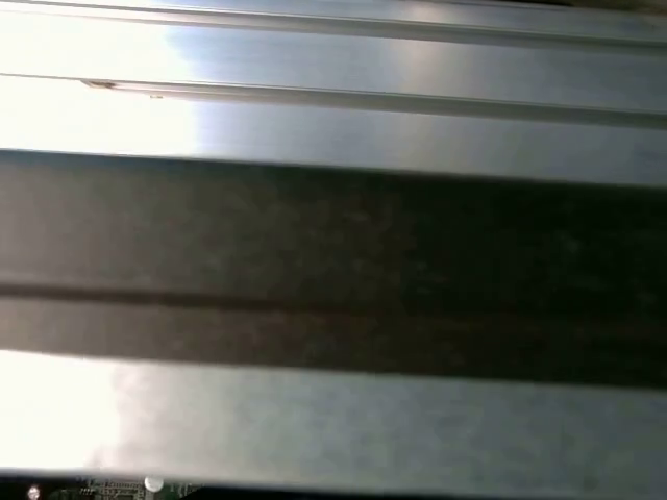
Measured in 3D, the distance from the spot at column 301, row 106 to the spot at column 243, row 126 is 3.1cm.
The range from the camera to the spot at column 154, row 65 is 20.9cm.
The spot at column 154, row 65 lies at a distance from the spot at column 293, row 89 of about 7.2cm.
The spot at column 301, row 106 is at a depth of 21.0cm.
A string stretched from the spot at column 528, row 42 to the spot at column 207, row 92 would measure 16.9cm.
